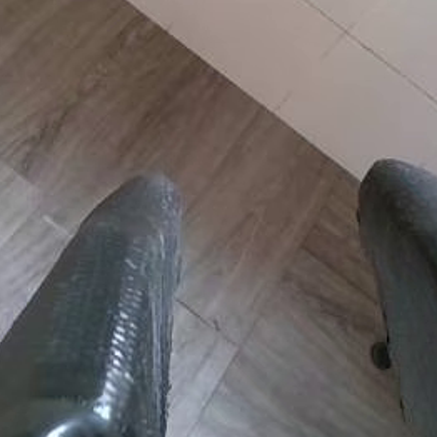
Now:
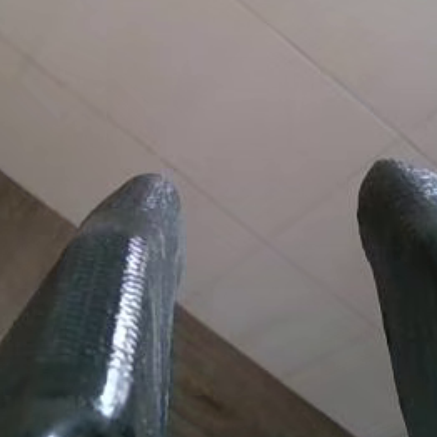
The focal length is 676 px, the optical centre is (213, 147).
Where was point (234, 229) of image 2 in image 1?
[431, 112]
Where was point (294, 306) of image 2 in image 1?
out of view
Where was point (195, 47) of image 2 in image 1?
out of view
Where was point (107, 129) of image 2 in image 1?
[296, 6]
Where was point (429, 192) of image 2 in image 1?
on the gripper
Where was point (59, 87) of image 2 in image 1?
out of view
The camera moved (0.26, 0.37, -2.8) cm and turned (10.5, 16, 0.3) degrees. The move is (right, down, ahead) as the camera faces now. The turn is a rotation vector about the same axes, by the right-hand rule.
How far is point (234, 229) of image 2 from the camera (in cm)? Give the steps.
Same point in image 1: (431, 112)
Lens distortion: small
Without the rotation = (431, 112) rotated by (-10.5, -16, -0.3) degrees = (236, 235)
Parallax in y = 235 - 229 = 6 px, too small to triangulate
Estimated depth ≈ 82.4 cm
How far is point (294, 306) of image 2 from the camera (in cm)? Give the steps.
Same point in image 1: out of view, so can't triangulate
Estimated depth ≈ 86.8 cm
